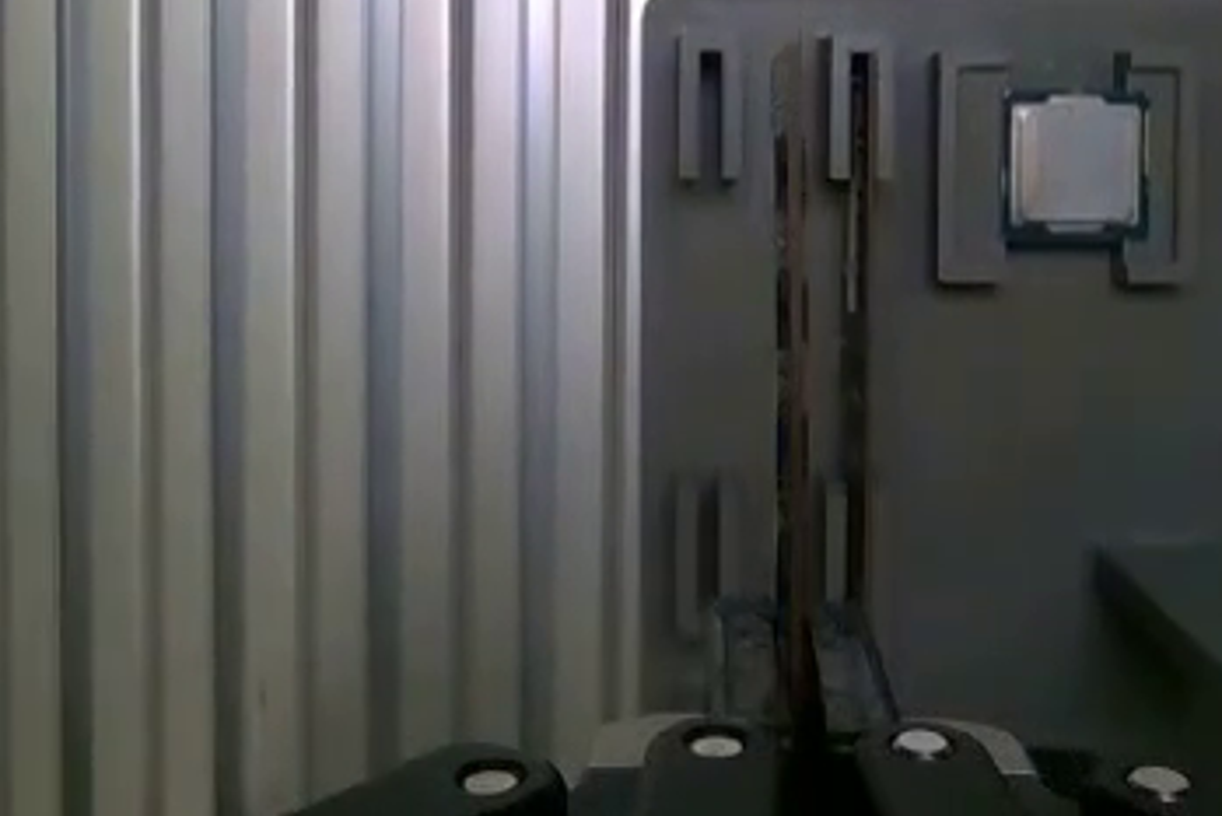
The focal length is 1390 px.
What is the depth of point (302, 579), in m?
0.36
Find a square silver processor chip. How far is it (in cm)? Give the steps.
Pixel: (1073, 145)
Edge pixels: (1076, 96), (1076, 236)
Apparent span = 236 - 96 = 140 px
Actual span ≈ 3.4 cm
Depth = focal length * actual span / apparent span = 1390 * 3.4 / 140 = 33.8 cm
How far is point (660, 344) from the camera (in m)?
0.35
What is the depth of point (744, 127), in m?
0.34
